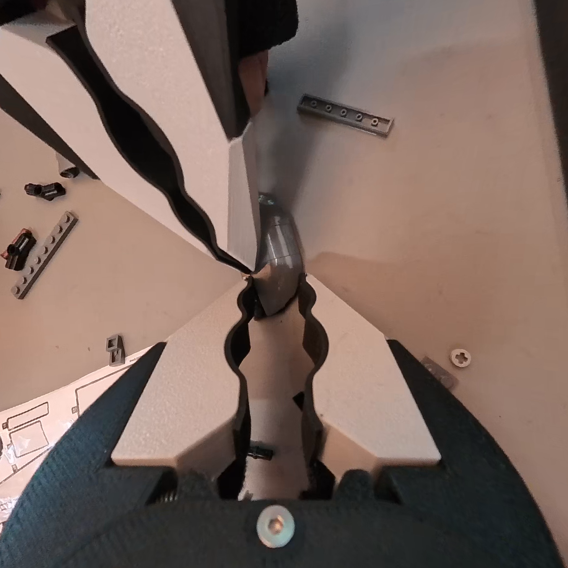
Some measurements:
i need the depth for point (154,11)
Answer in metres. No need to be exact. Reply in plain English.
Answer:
Point (154,11) appears at a camera distance of 0.07 metres.
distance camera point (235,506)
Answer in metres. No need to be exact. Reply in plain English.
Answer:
The estimated depth of point (235,506) from the camera is 0.05 metres.
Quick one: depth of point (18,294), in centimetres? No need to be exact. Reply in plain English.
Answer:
From the lens, point (18,294) is about 19 centimetres away.
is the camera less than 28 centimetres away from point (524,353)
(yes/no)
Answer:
yes
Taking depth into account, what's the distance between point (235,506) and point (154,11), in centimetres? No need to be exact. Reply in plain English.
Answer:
distance from point (235,506) to point (154,11) is roughly 10 centimetres
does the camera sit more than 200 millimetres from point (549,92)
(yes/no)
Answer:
no
